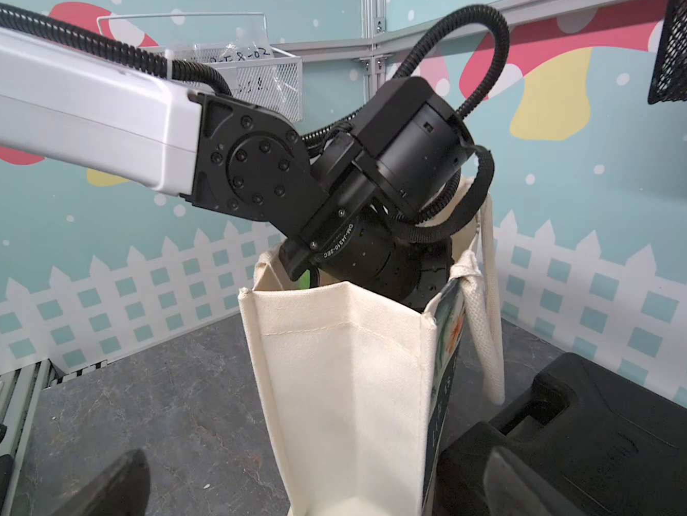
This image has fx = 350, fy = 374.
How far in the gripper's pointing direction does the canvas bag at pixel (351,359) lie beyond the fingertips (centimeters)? 12.3 centimetres
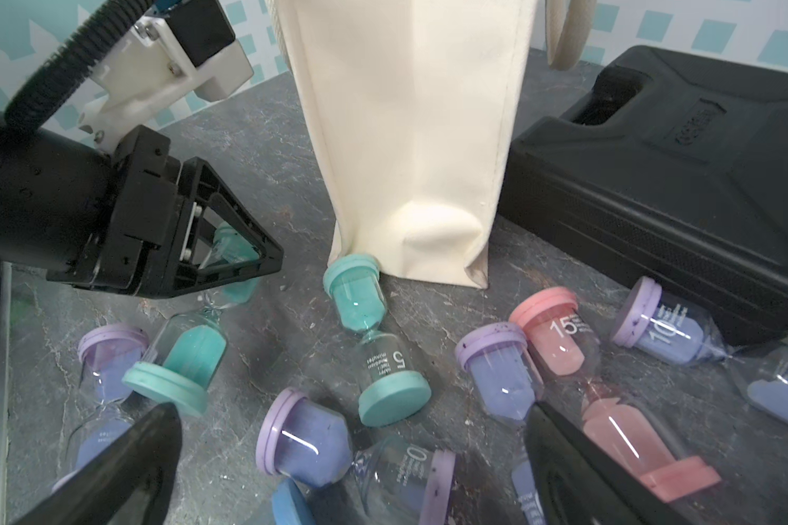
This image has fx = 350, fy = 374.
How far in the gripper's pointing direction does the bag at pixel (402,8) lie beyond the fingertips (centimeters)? 14.1 centimetres
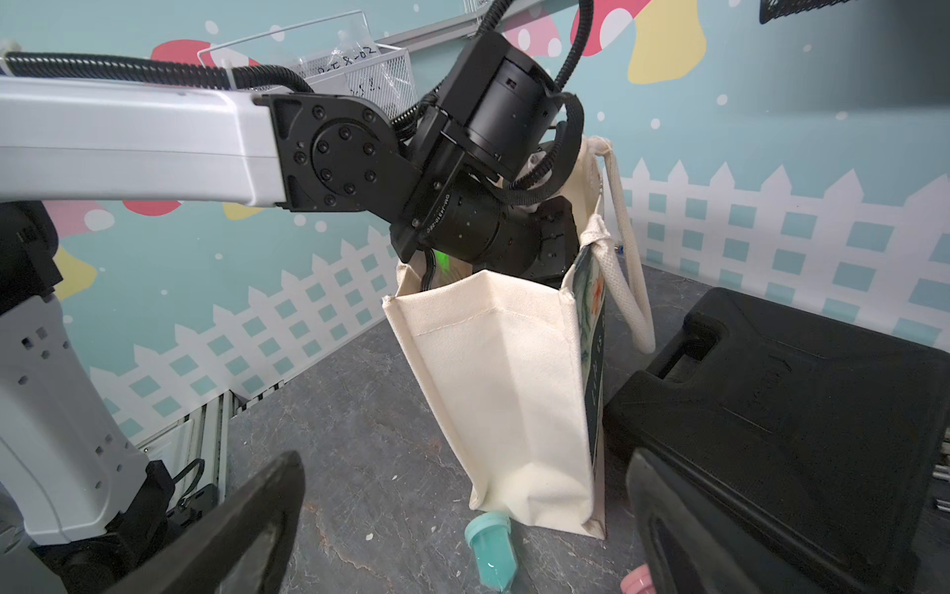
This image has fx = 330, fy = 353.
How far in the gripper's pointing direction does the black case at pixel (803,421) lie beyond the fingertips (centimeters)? 13.6 centimetres
